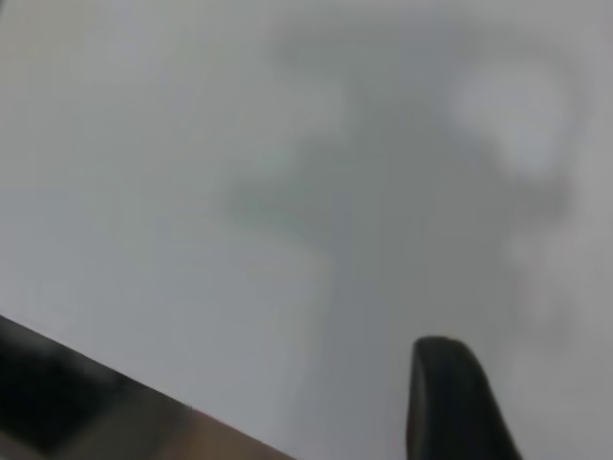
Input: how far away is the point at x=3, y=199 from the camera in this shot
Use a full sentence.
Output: The depth of the point at x=3, y=199 is 0.453 metres.
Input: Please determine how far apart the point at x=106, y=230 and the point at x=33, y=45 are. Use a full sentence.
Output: The distance of the point at x=106, y=230 from the point at x=33, y=45 is about 0.108 metres.
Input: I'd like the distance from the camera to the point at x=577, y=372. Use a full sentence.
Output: Seen from the camera, the point at x=577, y=372 lies at a depth of 0.411 metres.
